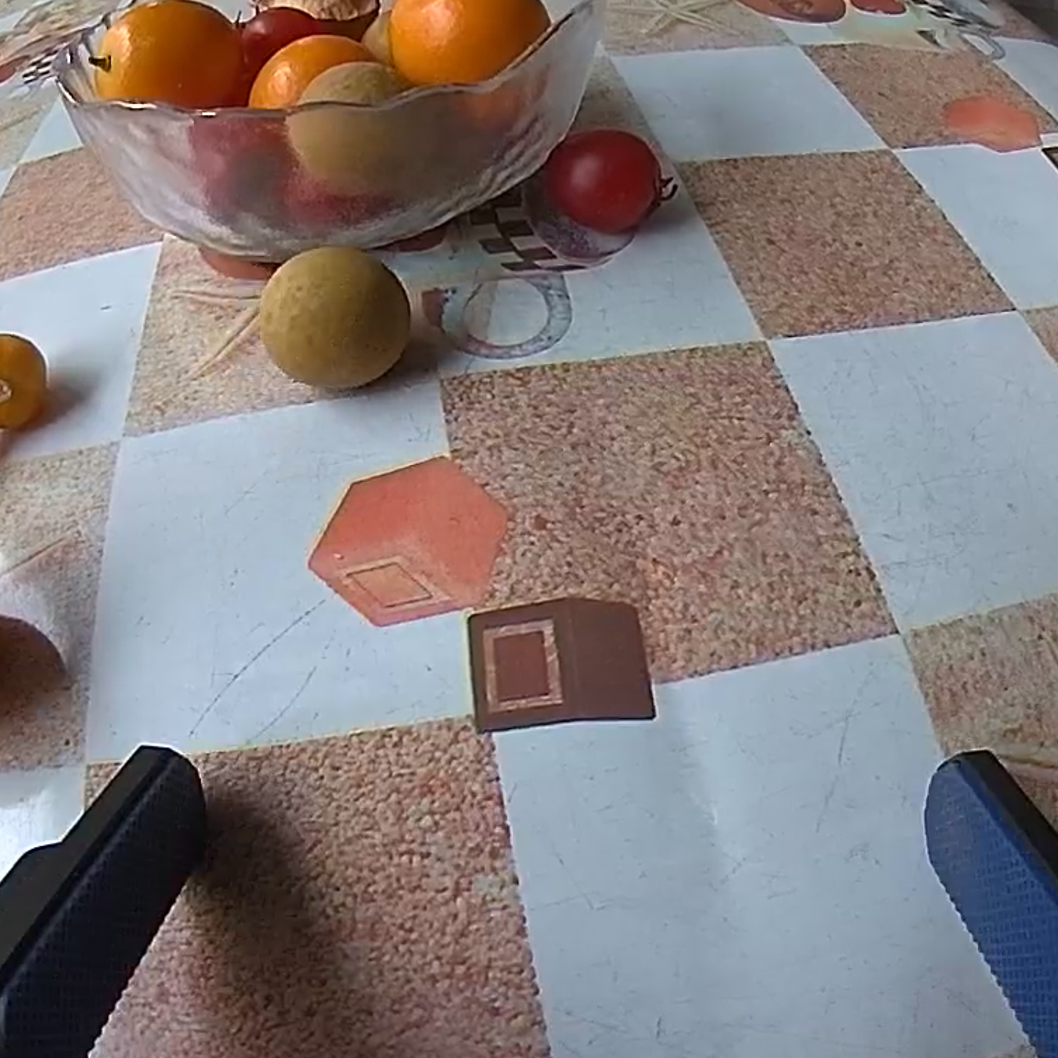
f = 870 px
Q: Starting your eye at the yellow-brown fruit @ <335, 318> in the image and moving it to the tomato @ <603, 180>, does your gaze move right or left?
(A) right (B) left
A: (A) right
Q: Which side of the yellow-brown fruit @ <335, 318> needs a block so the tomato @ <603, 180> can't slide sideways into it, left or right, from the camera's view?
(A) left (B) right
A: (B) right
